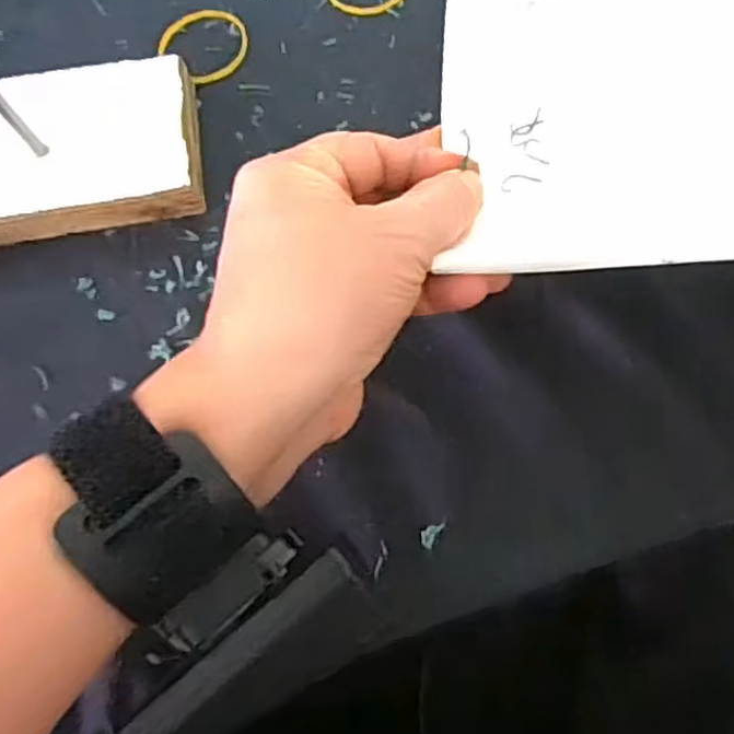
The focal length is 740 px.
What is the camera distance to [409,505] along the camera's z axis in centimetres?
25.7

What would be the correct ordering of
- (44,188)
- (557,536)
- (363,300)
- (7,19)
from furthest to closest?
(7,19), (44,188), (557,536), (363,300)

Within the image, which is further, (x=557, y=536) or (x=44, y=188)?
(x=44, y=188)

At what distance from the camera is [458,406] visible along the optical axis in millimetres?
265

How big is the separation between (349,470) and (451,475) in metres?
0.035

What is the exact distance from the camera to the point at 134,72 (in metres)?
0.319

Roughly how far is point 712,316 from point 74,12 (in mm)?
319

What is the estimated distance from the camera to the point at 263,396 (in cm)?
19.3

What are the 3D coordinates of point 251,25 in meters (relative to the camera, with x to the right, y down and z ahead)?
(-0.051, -0.159, 0.345)

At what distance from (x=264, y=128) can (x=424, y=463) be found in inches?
6.36

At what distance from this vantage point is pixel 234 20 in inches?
13.65

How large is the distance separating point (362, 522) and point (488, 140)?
0.138 meters

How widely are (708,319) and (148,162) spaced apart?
0.730 ft

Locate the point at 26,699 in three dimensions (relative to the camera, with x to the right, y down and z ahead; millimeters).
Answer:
(-69, 69, 178)

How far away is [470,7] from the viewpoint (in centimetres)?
30.0

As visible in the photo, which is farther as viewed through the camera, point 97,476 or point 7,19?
point 7,19

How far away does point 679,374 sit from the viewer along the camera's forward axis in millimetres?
257

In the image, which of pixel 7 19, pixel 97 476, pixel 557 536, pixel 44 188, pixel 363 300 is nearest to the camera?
pixel 97 476

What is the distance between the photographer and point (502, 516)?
0.257 metres

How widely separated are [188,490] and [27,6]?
29.2 cm

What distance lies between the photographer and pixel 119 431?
0.611ft

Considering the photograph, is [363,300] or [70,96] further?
[70,96]

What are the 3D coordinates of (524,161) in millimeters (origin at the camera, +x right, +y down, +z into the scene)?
(56, -72, 247)
